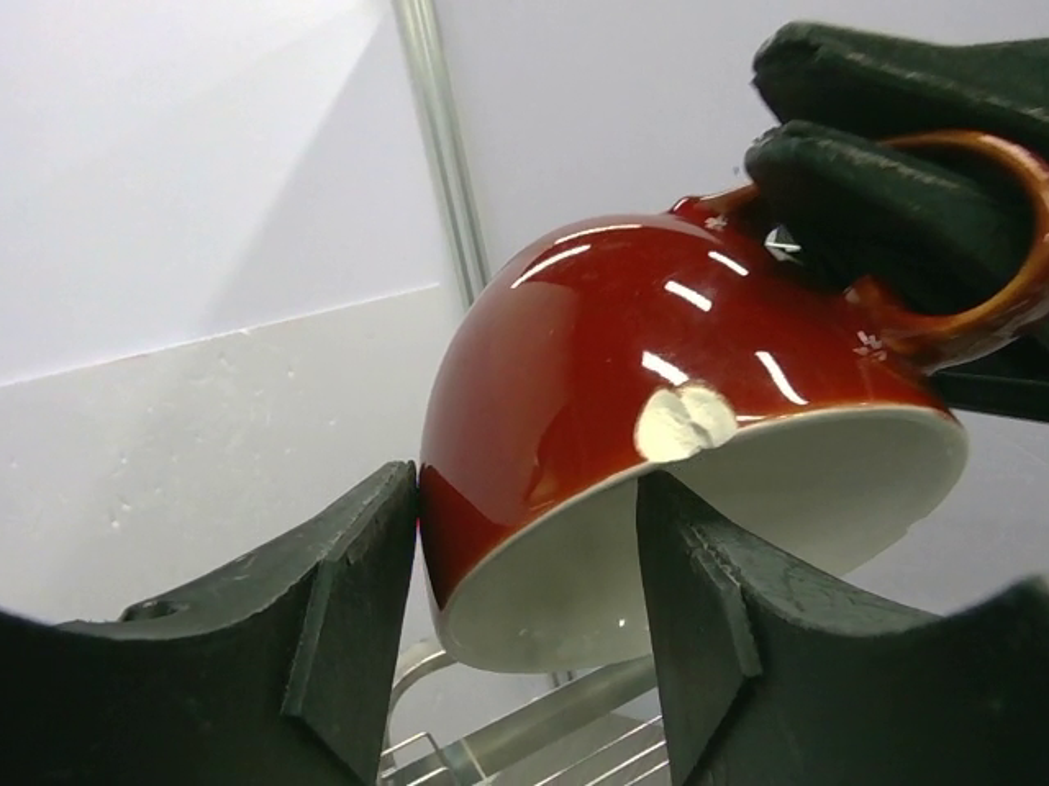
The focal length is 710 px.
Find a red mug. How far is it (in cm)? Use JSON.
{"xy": [651, 352], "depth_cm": 11.3}
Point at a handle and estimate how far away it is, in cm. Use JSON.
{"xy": [940, 343], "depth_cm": 11.3}
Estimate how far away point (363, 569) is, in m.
0.101
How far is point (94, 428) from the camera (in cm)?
54.4
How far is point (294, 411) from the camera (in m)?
0.676
